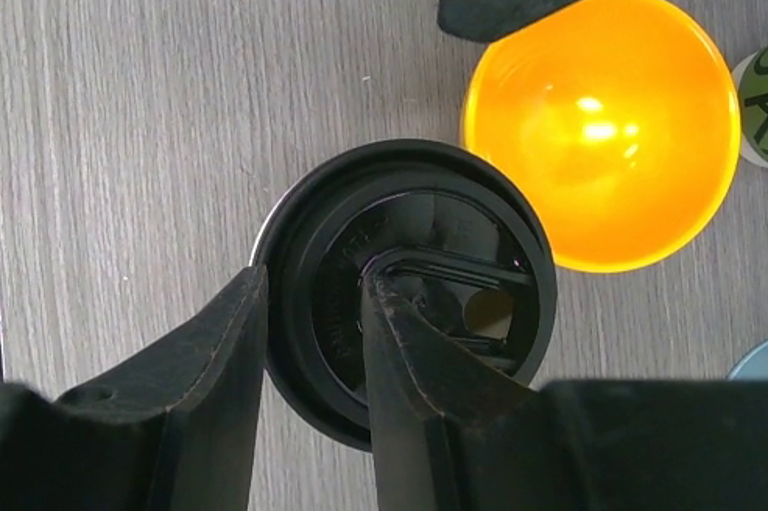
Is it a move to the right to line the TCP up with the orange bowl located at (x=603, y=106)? yep
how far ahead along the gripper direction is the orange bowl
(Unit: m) about 0.128 meters
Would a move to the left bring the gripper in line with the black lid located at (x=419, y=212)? nope
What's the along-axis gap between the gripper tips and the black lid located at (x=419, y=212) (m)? about 0.023 meters
